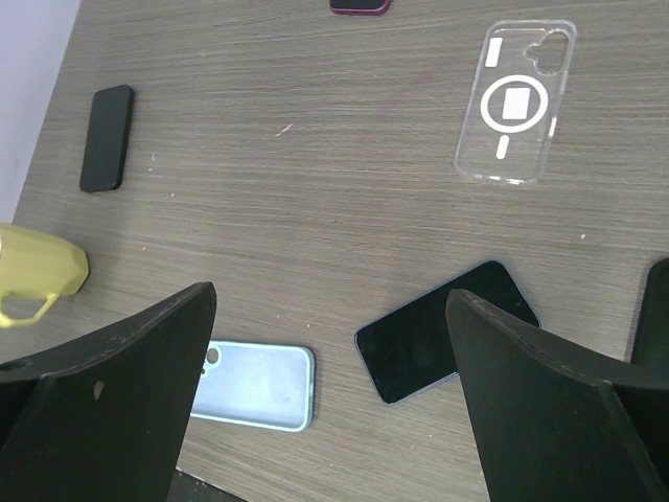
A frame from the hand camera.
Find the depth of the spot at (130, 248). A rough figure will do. approx. 0.50 metres
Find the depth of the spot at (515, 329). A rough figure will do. approx. 0.10 metres
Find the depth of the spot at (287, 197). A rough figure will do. approx. 0.43 metres
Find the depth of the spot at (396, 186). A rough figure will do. approx. 0.39 metres
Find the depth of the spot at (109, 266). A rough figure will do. approx. 0.50 metres
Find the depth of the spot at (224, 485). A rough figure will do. approx. 0.39 metres
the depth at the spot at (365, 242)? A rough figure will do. approx. 0.39 metres
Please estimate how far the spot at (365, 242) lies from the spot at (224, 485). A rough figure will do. approx. 0.27 metres
